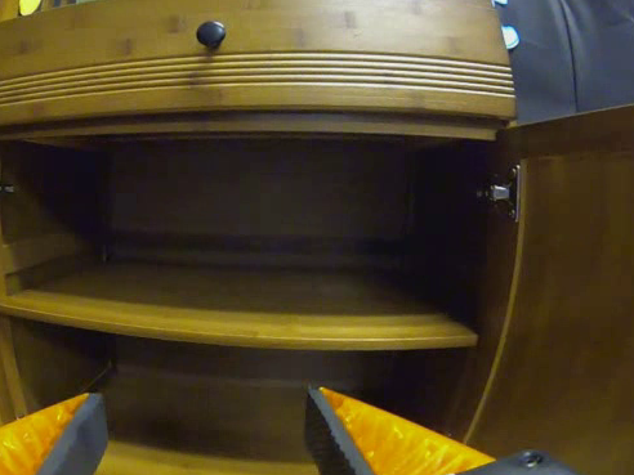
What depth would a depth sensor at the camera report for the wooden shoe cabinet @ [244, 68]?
approx. 309 millimeters
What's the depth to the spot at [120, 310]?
approx. 399 millimeters
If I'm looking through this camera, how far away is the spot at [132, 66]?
approx. 299 millimeters
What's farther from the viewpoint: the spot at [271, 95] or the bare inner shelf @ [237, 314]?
the bare inner shelf @ [237, 314]
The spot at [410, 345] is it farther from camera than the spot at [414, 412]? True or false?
false
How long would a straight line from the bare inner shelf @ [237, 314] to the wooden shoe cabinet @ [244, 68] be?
approx. 280 millimeters
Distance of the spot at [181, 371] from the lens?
approx. 742 millimeters
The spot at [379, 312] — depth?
approx. 472 millimeters
